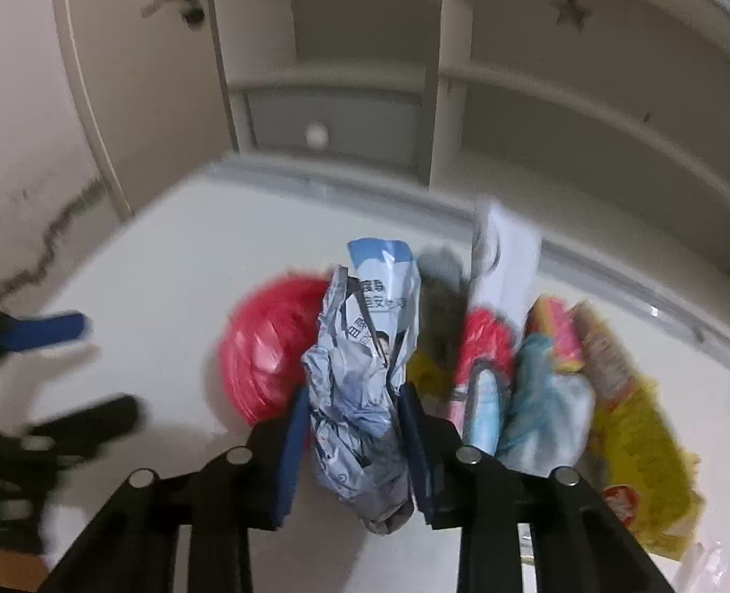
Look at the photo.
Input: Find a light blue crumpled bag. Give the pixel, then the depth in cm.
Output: (546, 408), 10 cm
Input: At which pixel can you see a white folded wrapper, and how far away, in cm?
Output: (506, 263), 16 cm
